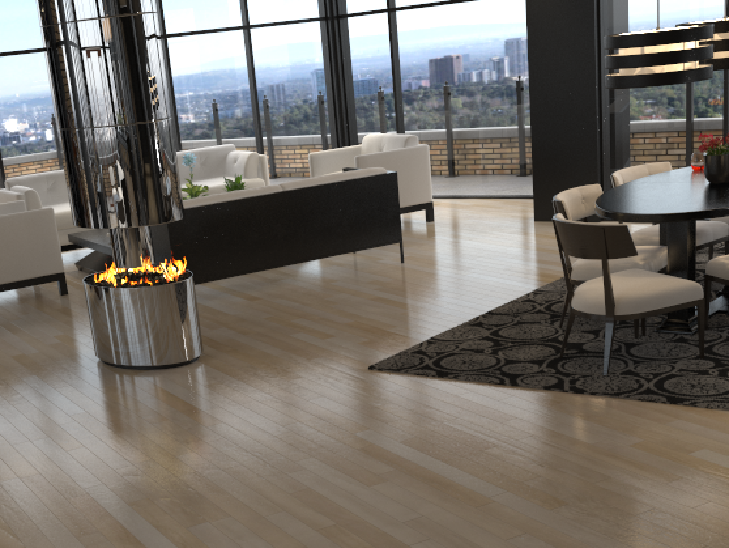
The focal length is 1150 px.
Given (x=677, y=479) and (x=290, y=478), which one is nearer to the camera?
(x=677, y=479)

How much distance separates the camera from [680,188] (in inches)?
278

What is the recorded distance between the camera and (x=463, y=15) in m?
12.6

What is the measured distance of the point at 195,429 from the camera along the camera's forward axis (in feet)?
19.3

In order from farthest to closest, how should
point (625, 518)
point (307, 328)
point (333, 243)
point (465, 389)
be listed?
point (333, 243) → point (307, 328) → point (465, 389) → point (625, 518)

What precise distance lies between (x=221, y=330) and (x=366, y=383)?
190cm

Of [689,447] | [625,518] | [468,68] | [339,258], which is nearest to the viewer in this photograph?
[625,518]

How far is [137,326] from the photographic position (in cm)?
706

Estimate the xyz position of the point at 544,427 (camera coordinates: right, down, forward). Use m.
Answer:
(0.85, 0.72, 5.45)

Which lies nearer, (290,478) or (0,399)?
(290,478)

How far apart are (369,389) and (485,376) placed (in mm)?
632

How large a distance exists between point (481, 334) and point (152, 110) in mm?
2378

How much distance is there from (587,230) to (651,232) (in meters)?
1.75

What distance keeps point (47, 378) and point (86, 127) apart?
1573 millimetres

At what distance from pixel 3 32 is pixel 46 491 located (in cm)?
771

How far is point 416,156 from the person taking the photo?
11.5 meters

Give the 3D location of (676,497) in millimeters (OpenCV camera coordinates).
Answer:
(1215, 871, 4517)

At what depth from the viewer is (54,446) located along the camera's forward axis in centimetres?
581

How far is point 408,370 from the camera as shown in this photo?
6532mm

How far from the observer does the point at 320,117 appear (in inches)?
540

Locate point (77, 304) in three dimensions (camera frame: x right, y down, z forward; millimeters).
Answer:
(-2353, 238, 9402)

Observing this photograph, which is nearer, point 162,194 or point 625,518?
point 625,518

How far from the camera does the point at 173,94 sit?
12.7 metres
